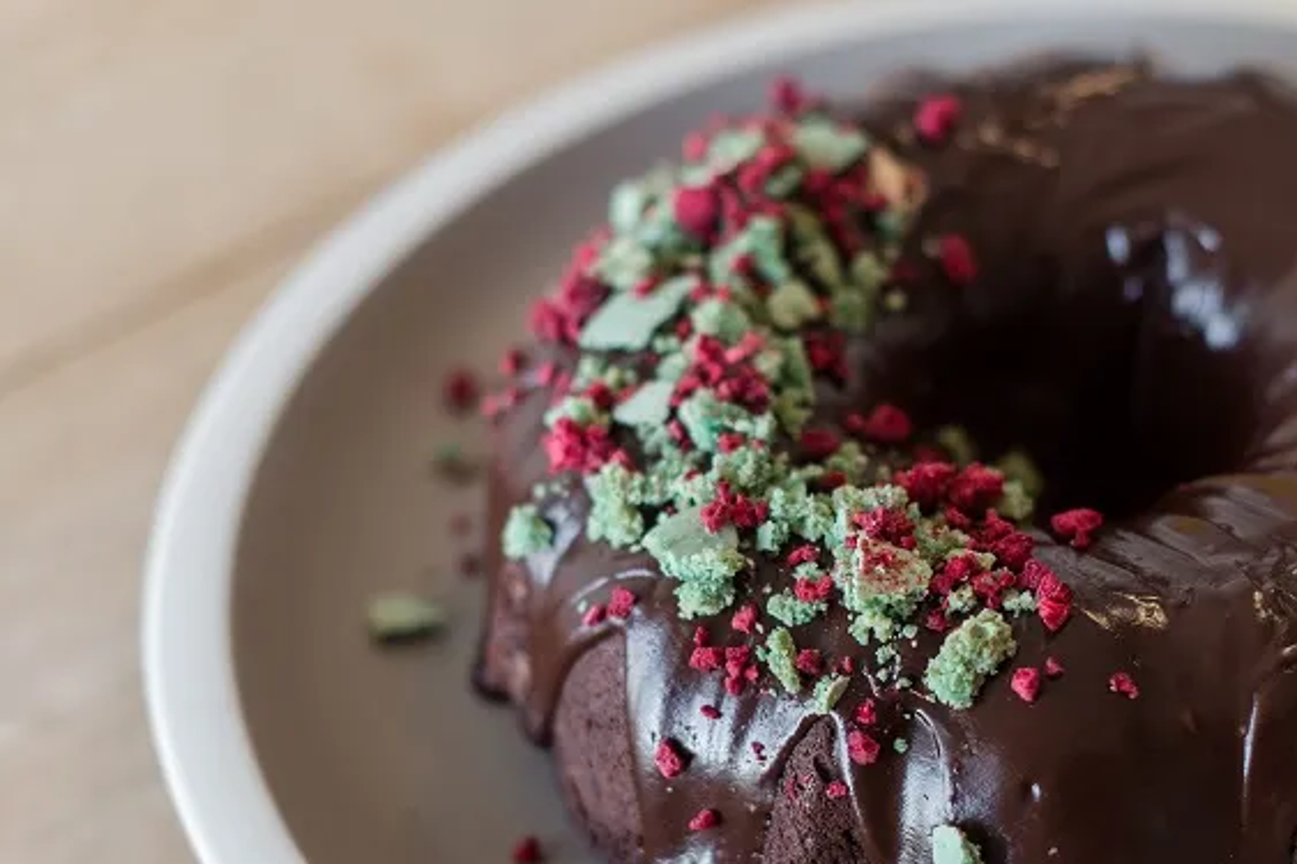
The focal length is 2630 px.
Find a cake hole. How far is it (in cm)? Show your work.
Pixel: (1097, 369)
Opposite edges: (871, 388), (1254, 360)
Span in pixels = √((1254 − 871)² + (388 − 360)²) = 384 px
Physical span ≈ 7.2 cm
Distance from the camera = focal length × physical span ÷ span in pixels = 2630 × 7.2 ÷ 384 = 49.3 cm
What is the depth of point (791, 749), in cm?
41.5
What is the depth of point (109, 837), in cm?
48.6
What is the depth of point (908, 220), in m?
0.491
